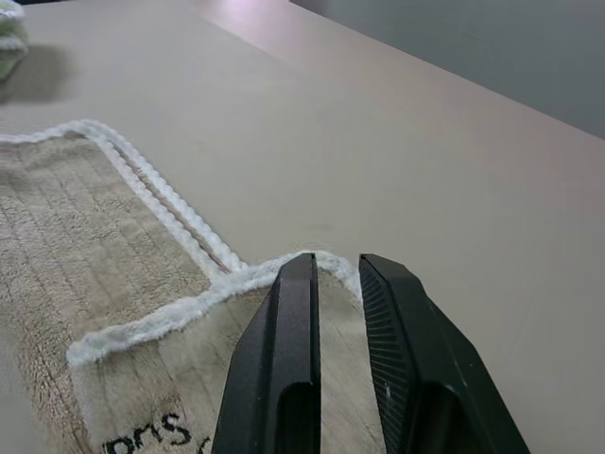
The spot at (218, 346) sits 0.140m from the camera.
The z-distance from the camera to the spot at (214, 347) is 0.139m.
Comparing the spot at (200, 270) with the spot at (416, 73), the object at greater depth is the spot at (416, 73).
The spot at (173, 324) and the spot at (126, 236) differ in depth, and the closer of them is the spot at (173, 324).
